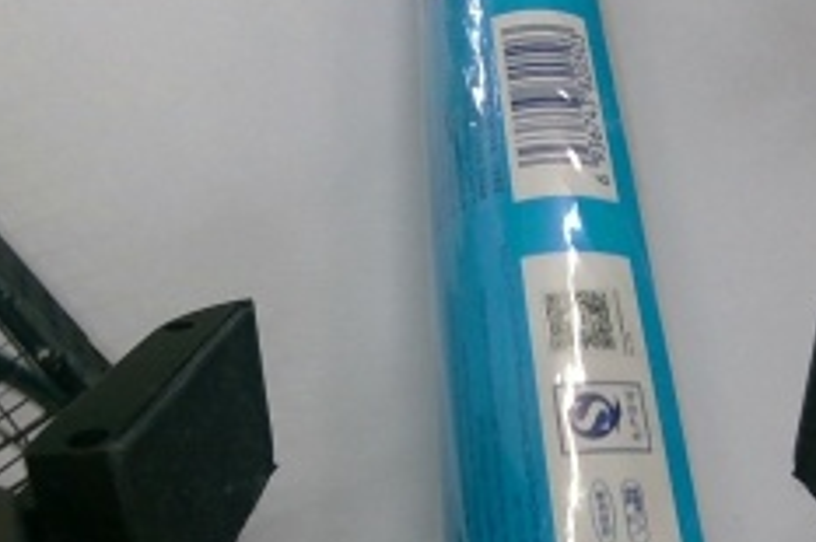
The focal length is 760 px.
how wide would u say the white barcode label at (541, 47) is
Something like 0.024m.
